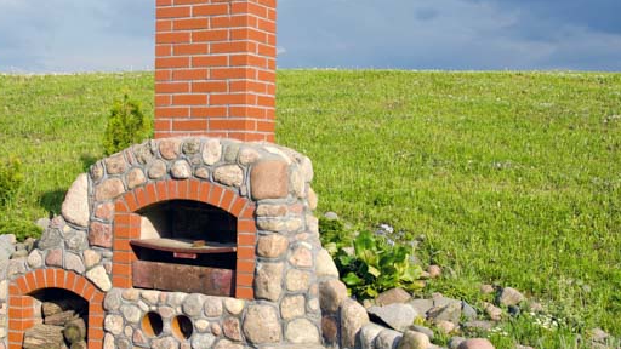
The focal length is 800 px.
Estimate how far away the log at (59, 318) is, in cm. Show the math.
Edge pixels: (44, 323), (78, 314)
Real size ≈ 34.7 cm
Size in the image = √((78 - 44)² + (323 - 314)²) = 35 px
Distance = focal length × real size / size in the image = 800 × 34.7 / 35 = 793.1 cm
